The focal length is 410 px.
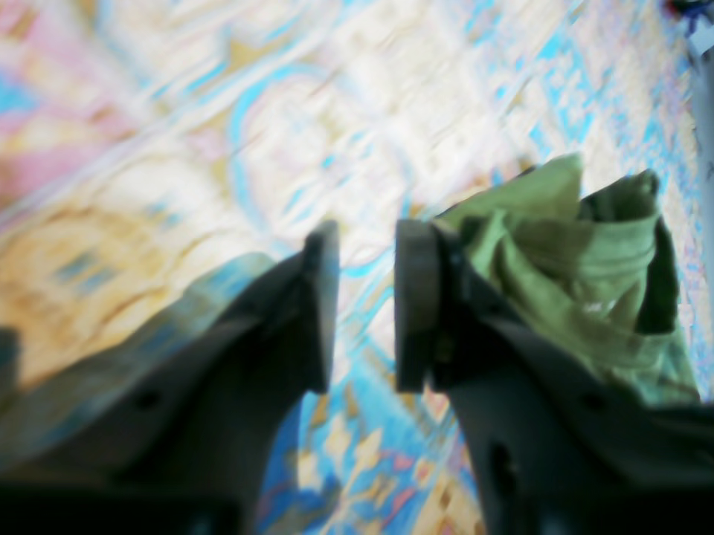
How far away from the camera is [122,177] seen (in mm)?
119

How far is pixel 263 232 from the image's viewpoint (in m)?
0.145

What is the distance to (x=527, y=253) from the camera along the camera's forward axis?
0.197m

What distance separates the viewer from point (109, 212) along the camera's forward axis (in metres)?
0.116

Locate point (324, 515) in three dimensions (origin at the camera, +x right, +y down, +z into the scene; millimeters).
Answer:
(-12, 91, 148)

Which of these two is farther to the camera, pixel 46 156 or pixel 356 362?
pixel 356 362

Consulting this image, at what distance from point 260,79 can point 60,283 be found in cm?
9.4

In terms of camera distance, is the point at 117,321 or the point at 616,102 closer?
the point at 117,321

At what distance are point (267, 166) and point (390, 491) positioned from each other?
141 millimetres

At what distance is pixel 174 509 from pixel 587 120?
41.5 cm

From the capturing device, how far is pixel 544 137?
0.962ft

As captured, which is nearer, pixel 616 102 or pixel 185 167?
pixel 185 167

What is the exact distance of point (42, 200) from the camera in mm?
108

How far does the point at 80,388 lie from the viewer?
4.24 inches

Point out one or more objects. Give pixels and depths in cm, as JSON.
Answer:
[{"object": "table", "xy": [121, 149], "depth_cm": 12.0}, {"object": "t-shirt", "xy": [567, 261], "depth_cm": 19.4}]

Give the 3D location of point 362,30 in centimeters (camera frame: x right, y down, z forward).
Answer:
(0.3, -10.8, 18.6)

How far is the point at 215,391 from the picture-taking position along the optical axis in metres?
0.066

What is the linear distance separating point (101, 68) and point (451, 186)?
0.157 metres
